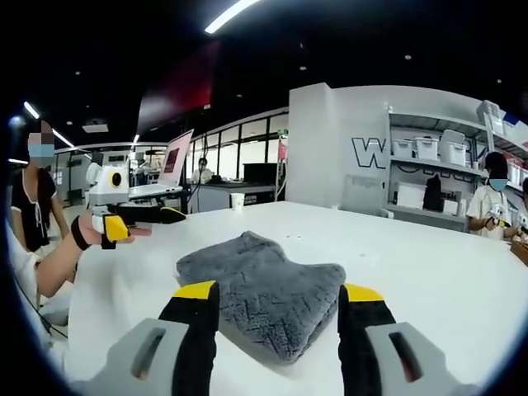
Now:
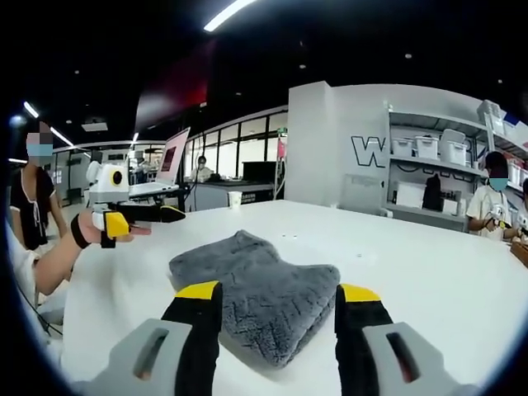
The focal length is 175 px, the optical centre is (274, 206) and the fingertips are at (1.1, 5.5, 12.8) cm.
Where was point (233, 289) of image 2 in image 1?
[244, 288]
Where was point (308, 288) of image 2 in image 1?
[316, 285]
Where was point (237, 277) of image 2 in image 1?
[247, 276]
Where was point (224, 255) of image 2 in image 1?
[232, 255]
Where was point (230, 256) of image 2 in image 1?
[237, 256]
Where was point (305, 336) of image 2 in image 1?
[314, 331]
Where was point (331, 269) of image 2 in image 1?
[337, 267]
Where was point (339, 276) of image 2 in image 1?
[345, 274]
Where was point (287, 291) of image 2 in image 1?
[296, 289]
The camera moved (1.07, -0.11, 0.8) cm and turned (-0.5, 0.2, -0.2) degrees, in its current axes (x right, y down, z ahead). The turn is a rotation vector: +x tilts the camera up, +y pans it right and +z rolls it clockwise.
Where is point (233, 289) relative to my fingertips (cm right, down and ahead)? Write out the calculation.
Same point in image 1: (244, 288)
Lens distortion: too large to triangulate
Estimated depth ≈ 18.5 cm
Right of the camera ≈ -4.7 cm
Down from the camera ≈ 9.9 cm
Offset = (right, down, depth) - fingertips = (-4.7, 9.9, 18.5) - (1.1, 5.5, 12.8) = (-5.8, 4.4, 5.7) cm
Between the fingers? no
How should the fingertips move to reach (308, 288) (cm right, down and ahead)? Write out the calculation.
Same point in image 1: (316, 285)
Lens distortion: small
Corrected for the turn = (316, 285) rotated by (0.5, -0.2, 0.2) degrees = (315, 283)
Parallax in x = 315 - 308 = 7 px, too small to triangulate
Estimated depth ≈ 19.9 cm
Right of the camera ≈ 4.3 cm
Down from the camera ≈ 10.3 cm
Offset = (right, down, depth) - fingertips = (4.3, 10.3, 19.9) - (1.1, 5.5, 12.8) = (3.2, 4.8, 7.1) cm
Between the fingers? no
